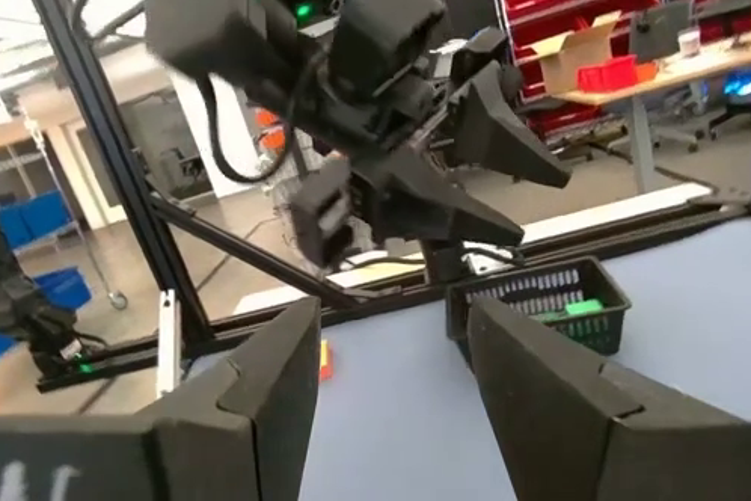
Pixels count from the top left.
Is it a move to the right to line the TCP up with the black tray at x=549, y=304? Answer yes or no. yes
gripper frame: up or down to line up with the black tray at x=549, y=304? down
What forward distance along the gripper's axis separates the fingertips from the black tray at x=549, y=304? about 13.4 inches
